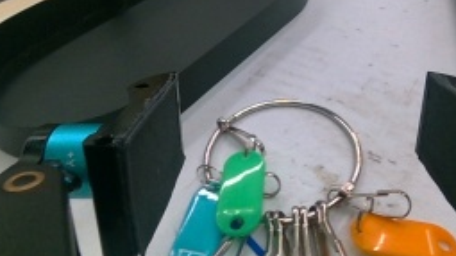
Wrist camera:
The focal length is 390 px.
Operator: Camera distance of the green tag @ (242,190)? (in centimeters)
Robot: About 19 cm
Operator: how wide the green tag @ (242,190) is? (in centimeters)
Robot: About 2 cm
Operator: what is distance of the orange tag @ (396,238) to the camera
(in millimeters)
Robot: About 174 mm
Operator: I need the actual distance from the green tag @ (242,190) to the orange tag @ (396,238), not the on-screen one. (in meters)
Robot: About 0.07 m
